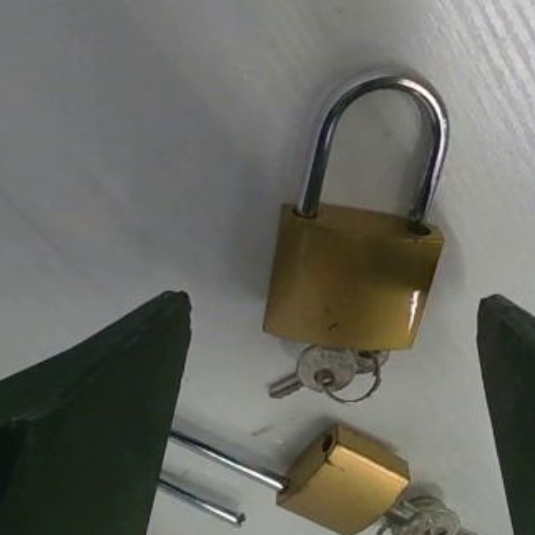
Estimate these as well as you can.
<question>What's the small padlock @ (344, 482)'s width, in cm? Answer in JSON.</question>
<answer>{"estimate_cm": 3.0}</answer>
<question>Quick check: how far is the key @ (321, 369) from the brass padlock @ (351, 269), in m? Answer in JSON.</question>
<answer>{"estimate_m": 0.034}</answer>
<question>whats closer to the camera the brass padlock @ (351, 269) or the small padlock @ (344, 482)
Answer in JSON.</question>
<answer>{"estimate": "brass padlock"}</answer>
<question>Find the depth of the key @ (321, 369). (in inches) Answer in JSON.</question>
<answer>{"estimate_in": 6.5}</answer>
